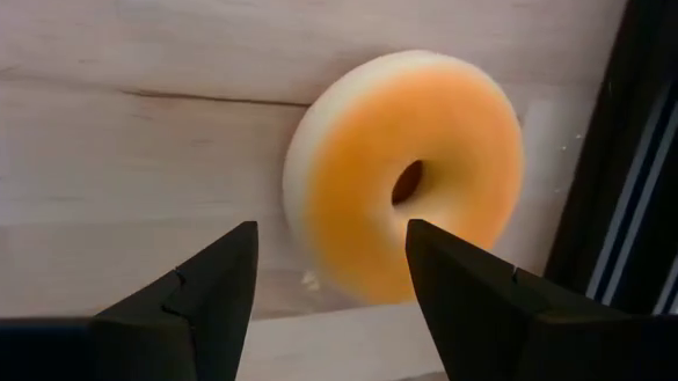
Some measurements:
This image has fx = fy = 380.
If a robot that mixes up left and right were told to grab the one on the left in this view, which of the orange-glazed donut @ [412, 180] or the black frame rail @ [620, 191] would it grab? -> the black frame rail
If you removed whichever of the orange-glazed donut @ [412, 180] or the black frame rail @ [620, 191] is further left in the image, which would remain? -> the black frame rail
